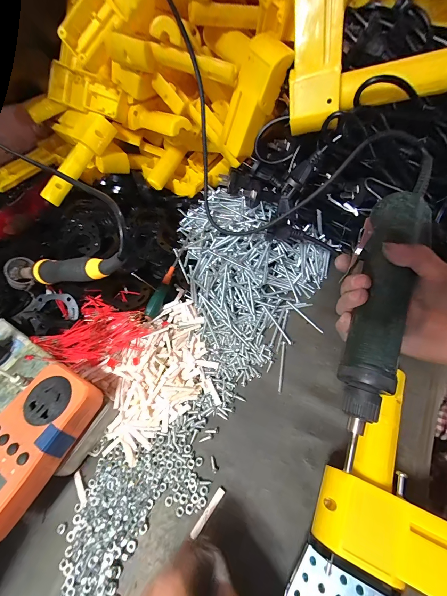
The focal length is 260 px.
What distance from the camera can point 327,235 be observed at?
37.7 centimetres

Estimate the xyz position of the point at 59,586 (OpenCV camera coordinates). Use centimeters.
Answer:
(-13.4, 23.5, 21.2)

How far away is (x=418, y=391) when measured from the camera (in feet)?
0.861

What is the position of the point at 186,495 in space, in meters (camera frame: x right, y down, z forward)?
(-0.034, 0.177, 0.234)

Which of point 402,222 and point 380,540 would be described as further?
point 402,222

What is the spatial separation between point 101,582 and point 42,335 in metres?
0.250

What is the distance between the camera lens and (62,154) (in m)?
0.499

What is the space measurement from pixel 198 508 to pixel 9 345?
11.62 inches

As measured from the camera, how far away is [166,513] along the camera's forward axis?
0.757ft

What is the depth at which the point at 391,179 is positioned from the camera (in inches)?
11.87

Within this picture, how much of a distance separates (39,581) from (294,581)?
0.691ft

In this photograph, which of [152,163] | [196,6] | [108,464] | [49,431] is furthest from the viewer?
[152,163]

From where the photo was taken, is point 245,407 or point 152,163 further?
point 152,163

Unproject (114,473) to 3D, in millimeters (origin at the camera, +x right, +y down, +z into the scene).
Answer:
(-104, 166, 247)

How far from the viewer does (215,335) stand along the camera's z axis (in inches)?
12.27

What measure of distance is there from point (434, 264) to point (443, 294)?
0.098 ft

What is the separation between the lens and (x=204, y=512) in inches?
8.90

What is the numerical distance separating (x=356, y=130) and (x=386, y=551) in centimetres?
36.1

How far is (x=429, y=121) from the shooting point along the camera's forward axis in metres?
0.293

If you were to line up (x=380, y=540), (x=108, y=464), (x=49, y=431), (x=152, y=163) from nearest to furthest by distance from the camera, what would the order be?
1. (x=380, y=540)
2. (x=49, y=431)
3. (x=108, y=464)
4. (x=152, y=163)

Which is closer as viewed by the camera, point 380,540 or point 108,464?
point 380,540

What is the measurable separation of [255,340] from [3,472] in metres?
0.254

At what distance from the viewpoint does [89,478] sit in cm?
25.1
